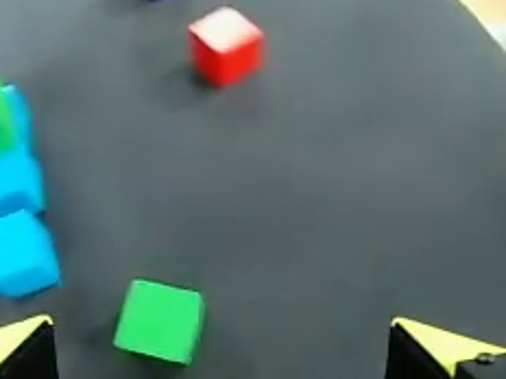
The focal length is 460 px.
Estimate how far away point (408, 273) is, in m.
0.213
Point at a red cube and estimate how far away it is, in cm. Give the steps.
Pixel: (225, 40)
Edge pixels: (194, 61), (259, 28)
Span in the image = √((259 - 194)² + (61 - 28)²) = 73 px
Real span ≈ 4.3 cm
Depth = focal length · real span / span in the image = 460 · 4.3 / 73 = 27.1 cm
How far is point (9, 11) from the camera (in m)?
0.323
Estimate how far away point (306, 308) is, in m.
0.208
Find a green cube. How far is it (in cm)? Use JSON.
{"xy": [162, 316], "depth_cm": 18.0}
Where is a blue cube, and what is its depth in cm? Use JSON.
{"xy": [16, 258], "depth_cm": 19.3}
